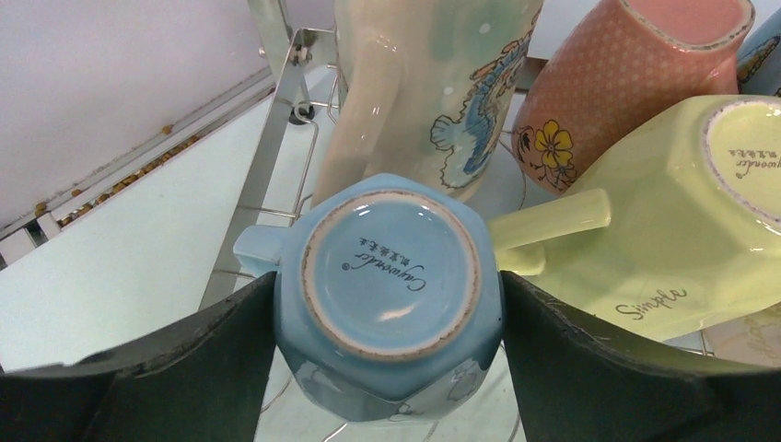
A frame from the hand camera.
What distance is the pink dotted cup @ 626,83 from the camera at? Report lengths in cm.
16.6 centimeters

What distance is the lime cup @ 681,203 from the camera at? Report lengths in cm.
12.1 centimeters

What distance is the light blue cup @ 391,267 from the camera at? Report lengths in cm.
10.5 centimeters

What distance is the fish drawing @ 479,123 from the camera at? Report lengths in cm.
16.7 centimeters

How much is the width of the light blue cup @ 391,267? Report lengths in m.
0.062 meters

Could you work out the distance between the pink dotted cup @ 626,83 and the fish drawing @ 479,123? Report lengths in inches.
2.5 inches

